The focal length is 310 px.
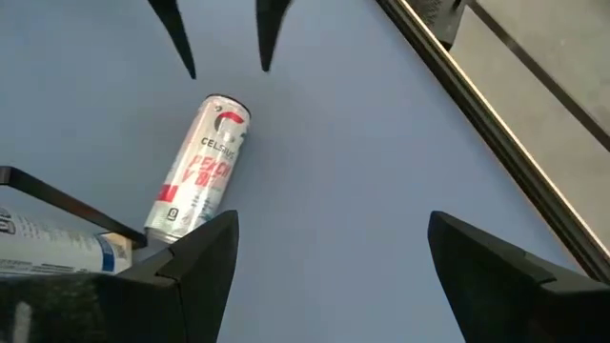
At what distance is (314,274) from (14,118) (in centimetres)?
38.6

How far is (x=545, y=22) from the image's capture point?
5.843 ft

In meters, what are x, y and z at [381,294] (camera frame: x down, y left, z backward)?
(0.127, -0.074, -0.314)

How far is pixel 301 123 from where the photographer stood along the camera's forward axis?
0.384 meters

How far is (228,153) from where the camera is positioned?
31.3cm

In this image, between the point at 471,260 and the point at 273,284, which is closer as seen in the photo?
the point at 471,260

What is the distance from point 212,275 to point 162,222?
0.221 m

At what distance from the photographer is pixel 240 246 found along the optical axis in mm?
321

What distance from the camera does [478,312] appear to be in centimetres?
7.8

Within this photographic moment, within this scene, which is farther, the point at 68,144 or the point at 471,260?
the point at 68,144

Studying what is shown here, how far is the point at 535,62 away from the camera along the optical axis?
5.400ft

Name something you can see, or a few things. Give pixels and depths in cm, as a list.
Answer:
- can [199,170]: 29.3 cm

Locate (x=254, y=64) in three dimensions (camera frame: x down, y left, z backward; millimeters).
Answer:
(-144, 73, -413)

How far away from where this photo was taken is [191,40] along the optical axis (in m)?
0.418

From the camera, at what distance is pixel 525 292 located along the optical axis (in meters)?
0.064

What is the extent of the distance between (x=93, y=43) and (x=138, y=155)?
0.184 meters

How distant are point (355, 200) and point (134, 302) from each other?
0.313 m

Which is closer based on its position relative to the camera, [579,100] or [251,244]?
[251,244]
